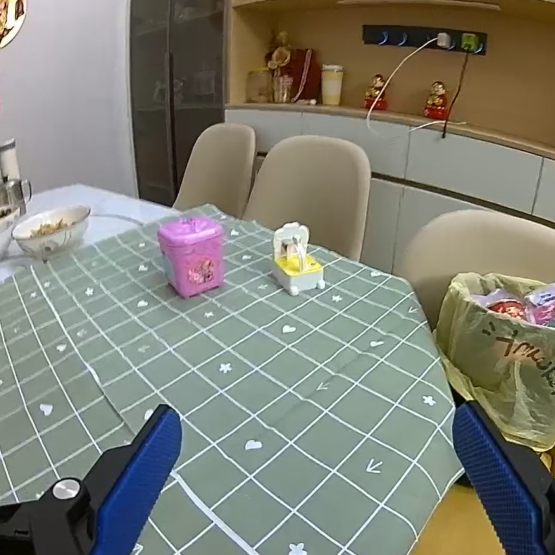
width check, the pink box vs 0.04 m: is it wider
yep

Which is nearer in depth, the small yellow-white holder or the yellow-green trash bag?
the yellow-green trash bag

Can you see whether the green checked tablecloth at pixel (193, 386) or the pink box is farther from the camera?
the pink box

